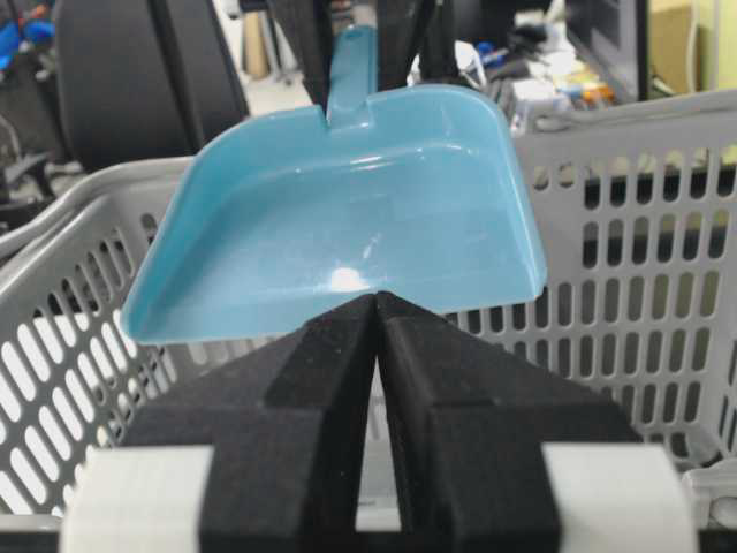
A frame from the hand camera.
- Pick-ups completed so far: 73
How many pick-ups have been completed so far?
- 73 pick-ups
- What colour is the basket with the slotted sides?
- The basket is light grey.
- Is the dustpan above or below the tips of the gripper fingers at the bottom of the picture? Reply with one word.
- Above
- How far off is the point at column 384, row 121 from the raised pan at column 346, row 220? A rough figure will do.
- The distance from the raised pan at column 346, row 220 to the point at column 384, row 121 is 49 mm.
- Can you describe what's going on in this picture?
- A shiny blue dustpan is held up in front of the camera, above a large plastic basket with slotted sides. Dark gripper fingers with white parts reach in from the bottom edge. Behind it all is a blurry, cluttered room with a black chair back on the left.
